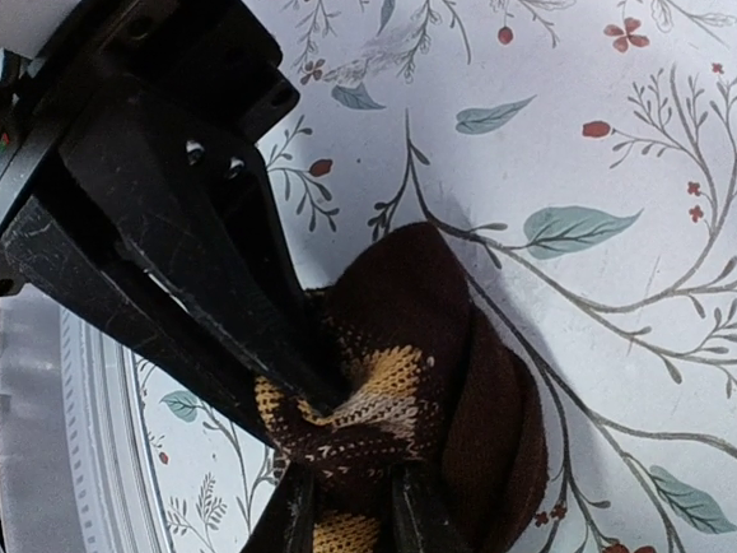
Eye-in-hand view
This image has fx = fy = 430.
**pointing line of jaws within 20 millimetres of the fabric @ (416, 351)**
No.

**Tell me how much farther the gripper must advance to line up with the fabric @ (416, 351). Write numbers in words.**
Ten millimetres.

